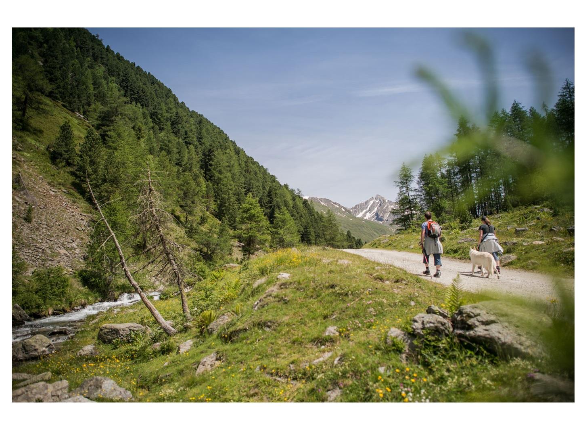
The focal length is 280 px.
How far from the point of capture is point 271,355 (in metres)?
6.28

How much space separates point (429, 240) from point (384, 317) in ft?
11.5

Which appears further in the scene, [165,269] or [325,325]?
[165,269]

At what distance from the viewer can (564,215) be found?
2.05m

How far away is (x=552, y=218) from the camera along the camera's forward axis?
6.97ft

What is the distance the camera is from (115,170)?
23262 mm

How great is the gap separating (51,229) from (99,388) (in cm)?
1709

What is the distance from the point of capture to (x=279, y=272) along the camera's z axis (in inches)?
442

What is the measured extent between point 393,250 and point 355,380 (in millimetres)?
17430

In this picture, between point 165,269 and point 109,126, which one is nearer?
point 165,269

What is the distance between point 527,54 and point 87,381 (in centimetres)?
907

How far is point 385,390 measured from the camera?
13.8ft

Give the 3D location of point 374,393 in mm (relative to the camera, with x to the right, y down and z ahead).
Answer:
(1325, 2743, 4242)

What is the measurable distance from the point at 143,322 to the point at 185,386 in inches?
365

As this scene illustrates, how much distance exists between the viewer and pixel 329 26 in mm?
5350

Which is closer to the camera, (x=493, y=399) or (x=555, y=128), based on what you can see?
(x=555, y=128)

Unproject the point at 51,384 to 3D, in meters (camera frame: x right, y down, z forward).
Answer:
(-5.18, 3.62, 6.31)

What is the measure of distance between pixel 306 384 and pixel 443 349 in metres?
2.48

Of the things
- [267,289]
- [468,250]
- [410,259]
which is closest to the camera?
[267,289]

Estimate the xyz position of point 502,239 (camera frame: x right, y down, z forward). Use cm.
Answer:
(590, 59, 729)

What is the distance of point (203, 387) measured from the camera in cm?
590

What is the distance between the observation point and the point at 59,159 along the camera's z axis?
2503cm

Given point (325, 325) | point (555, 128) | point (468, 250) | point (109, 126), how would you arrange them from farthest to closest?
point (109, 126) → point (468, 250) → point (325, 325) → point (555, 128)
